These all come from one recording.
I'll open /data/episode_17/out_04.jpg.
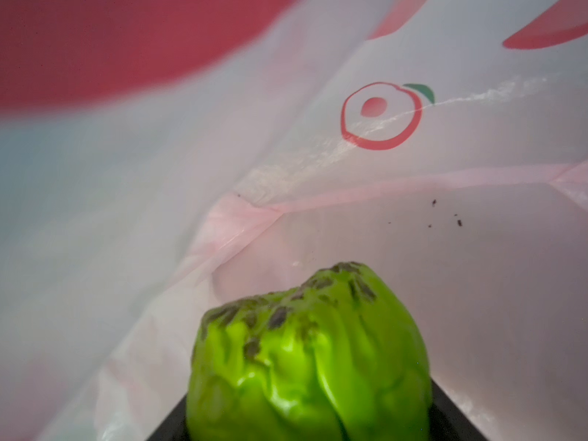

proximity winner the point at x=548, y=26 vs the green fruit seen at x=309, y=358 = the green fruit seen at x=309, y=358
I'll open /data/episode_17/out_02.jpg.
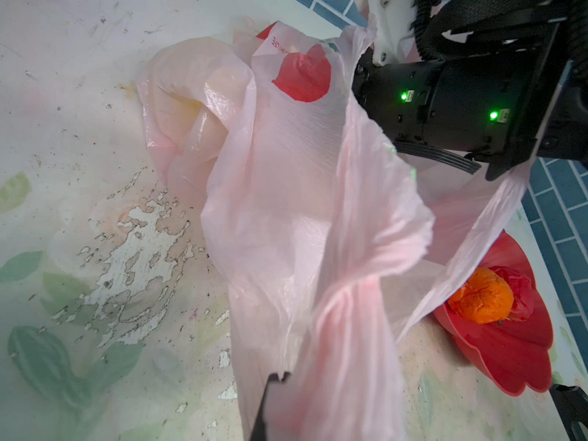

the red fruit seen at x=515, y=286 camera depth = 35.4 cm
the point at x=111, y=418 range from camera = 14.9 cm
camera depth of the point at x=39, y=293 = 15.5 cm
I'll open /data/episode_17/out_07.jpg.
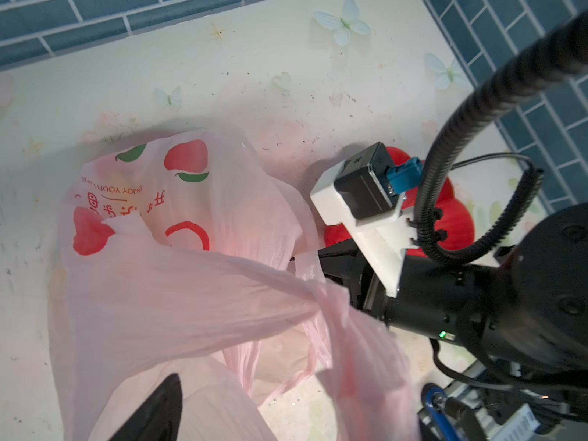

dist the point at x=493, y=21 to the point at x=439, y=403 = 71.4 cm
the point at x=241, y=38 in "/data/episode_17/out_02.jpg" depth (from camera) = 36.6 cm
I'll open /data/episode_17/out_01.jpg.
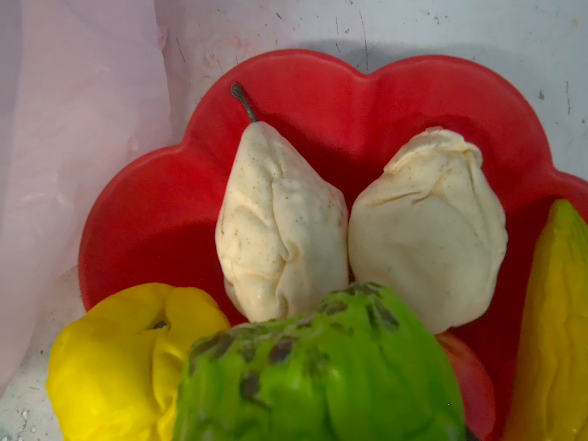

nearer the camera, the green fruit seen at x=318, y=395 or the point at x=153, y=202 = the green fruit seen at x=318, y=395
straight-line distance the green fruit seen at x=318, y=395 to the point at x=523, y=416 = 10.6 cm
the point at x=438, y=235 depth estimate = 11.1 cm
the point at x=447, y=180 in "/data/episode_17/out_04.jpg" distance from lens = 16.8 cm
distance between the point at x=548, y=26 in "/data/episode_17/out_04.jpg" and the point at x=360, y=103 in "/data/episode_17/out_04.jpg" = 13.4 cm
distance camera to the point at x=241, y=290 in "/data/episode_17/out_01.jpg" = 12.5 cm
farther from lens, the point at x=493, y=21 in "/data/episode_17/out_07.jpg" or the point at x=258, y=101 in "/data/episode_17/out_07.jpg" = the point at x=493, y=21 in "/data/episode_17/out_07.jpg"
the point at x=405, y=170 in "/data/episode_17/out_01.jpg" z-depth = 12.0 cm
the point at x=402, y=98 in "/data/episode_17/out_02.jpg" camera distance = 17.5 cm
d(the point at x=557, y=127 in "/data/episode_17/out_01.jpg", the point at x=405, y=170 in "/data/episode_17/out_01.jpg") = 12.5 cm
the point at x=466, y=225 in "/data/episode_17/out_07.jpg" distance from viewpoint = 43.1 cm
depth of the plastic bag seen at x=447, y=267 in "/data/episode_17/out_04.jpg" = 15.4 cm
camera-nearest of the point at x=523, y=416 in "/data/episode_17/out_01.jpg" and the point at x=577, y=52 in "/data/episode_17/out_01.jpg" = the point at x=523, y=416 in "/data/episode_17/out_01.jpg"
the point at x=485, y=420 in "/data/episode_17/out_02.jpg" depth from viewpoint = 31.8 cm
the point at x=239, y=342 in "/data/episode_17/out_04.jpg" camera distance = 6.3 cm
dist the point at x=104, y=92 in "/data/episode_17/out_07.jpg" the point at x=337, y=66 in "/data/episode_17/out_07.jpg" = 40.1 cm
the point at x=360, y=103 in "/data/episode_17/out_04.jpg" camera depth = 21.6 cm
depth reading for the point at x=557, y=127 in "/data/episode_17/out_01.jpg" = 16.9 cm
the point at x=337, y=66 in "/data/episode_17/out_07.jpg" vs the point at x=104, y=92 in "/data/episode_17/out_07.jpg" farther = the point at x=337, y=66 in "/data/episode_17/out_07.jpg"
